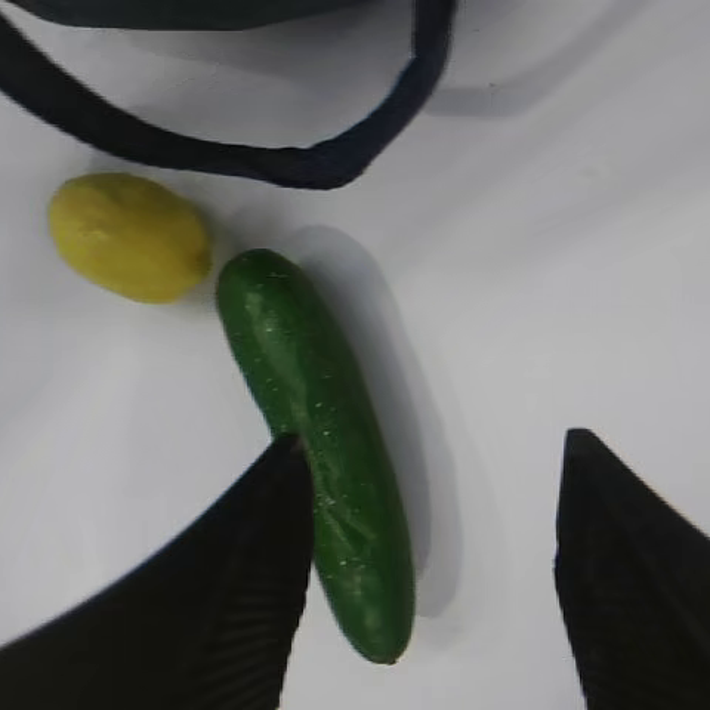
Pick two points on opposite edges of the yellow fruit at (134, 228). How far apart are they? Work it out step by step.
Actual size ≈ 5.3 cm
Edge pixels: (104, 289), (158, 182)
Size in the image = √((158 − 104)² + (289 − 182)²) = 120 px
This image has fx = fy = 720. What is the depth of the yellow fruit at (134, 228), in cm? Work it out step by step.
Depth = focal length × actual size / size in the image = 720 × 5.3 / 120 = 31.8 cm
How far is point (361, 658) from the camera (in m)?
0.317
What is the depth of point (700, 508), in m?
0.298
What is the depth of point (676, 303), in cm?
30.2
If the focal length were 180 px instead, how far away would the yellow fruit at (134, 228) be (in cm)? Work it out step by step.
Depth = focal length × actual size / size in the image = 180 × 5.3 / 120 = 8.0 cm
